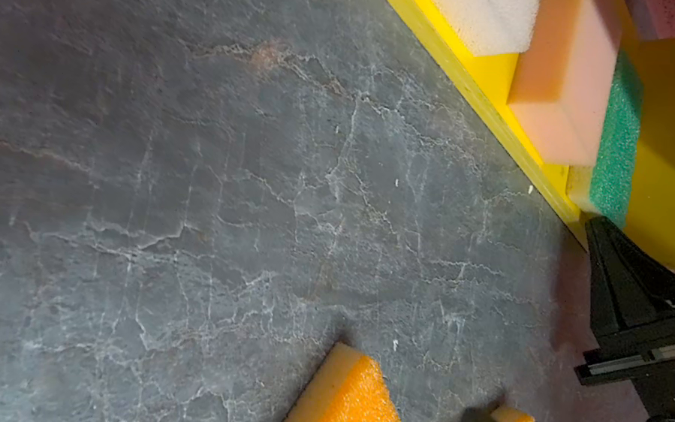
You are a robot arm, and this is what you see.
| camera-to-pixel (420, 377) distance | 31.7 centimetres |
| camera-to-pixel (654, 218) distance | 48.6 centimetres |
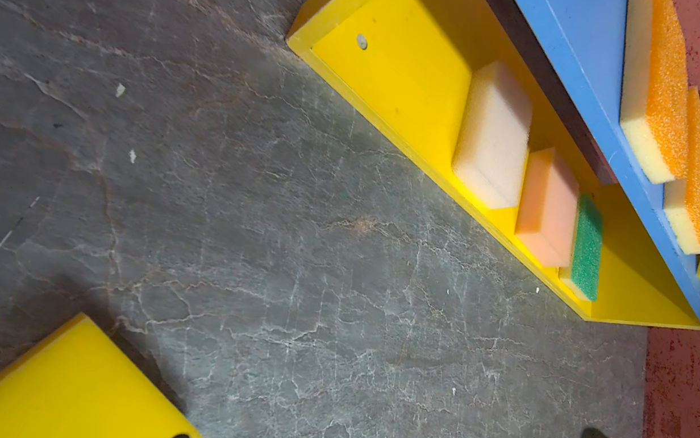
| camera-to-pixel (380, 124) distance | 29.1 centimetres |
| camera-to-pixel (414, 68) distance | 31.1 centimetres |
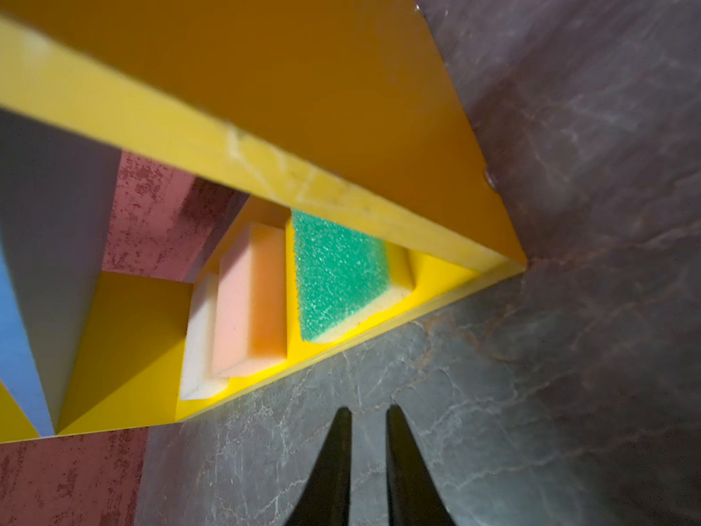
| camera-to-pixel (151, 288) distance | 47.8 centimetres |
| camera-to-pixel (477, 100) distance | 13.6 centimetres |
